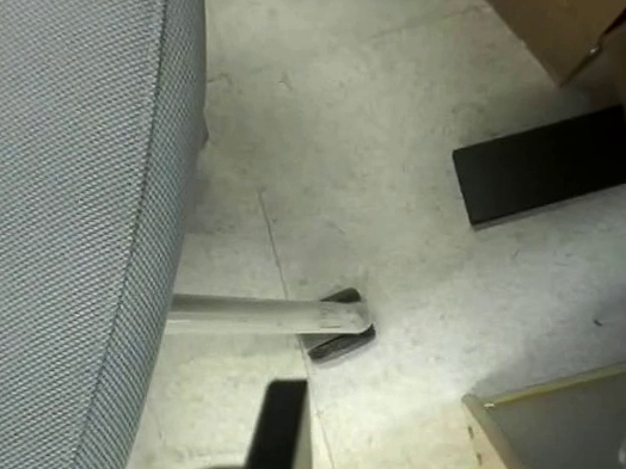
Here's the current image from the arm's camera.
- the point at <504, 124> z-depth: 841 millimetres
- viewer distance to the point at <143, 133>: 375 millimetres
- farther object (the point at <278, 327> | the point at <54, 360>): the point at <278, 327>
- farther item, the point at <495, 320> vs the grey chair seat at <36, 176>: the point at <495, 320>
